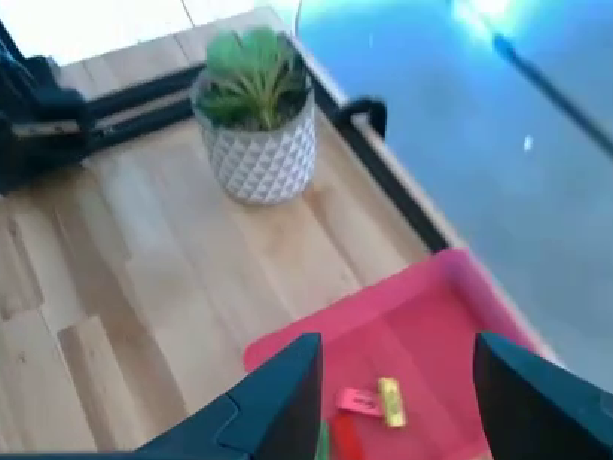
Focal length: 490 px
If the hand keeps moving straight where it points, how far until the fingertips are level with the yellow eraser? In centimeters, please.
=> 30.3
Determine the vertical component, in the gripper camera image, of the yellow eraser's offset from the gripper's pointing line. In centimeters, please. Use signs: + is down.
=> 25.0
